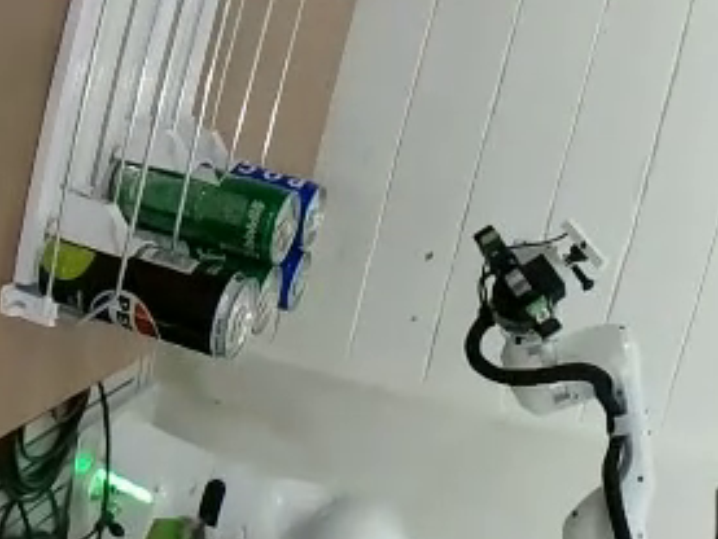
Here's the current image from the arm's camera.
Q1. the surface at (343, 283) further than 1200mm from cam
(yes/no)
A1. Yes

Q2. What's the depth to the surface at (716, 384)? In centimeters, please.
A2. Somewhere near 214.1cm.

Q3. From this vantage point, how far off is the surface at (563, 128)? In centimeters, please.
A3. Around 213.5cm.

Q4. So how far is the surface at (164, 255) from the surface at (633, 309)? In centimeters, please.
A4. About 175.6cm.

